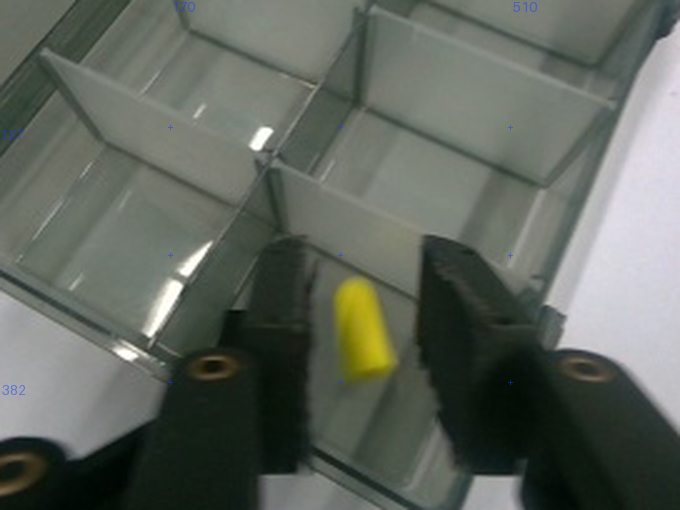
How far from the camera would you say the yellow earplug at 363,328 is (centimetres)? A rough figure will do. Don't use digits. Thirteen centimetres.
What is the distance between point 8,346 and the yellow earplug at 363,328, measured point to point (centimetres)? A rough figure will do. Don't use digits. Ten centimetres.
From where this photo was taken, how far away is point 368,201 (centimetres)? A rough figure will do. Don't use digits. Sixteen centimetres.
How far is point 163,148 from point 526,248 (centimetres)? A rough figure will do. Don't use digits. Eleven centimetres.
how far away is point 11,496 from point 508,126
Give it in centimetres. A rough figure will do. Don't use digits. Fourteen centimetres.
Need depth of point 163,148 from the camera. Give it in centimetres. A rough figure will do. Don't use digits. Fifteen centimetres.
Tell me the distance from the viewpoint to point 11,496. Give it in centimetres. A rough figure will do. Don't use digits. Five centimetres.
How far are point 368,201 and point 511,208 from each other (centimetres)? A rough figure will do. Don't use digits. Four centimetres.
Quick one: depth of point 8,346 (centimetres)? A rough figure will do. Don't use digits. Fifteen centimetres.
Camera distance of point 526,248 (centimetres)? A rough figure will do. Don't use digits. Sixteen centimetres.
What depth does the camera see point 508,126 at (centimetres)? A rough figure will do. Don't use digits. Fifteen centimetres.
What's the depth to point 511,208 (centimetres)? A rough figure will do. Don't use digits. Sixteen centimetres.
